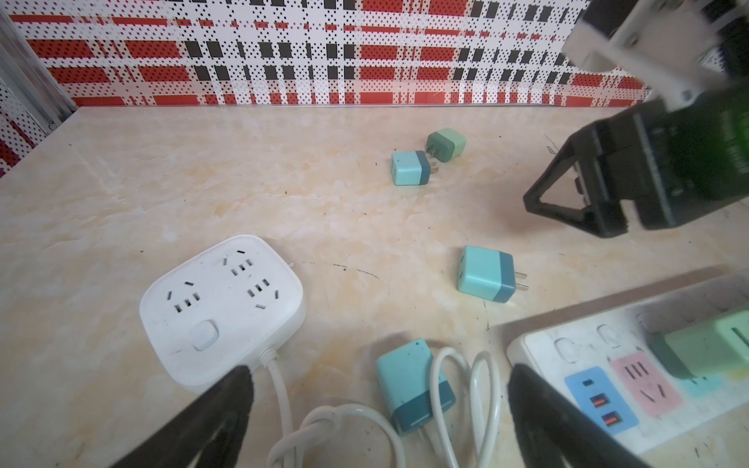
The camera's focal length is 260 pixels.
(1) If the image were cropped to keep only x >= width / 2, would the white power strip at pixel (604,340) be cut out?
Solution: no
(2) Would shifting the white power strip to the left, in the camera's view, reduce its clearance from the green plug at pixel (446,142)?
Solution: yes
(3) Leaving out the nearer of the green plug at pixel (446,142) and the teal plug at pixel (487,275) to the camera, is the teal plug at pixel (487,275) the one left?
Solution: no
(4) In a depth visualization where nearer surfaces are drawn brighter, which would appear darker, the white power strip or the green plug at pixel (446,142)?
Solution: the green plug
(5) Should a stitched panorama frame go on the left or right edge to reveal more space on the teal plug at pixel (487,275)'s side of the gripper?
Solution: right
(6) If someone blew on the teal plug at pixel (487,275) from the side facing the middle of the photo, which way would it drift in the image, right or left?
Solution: right
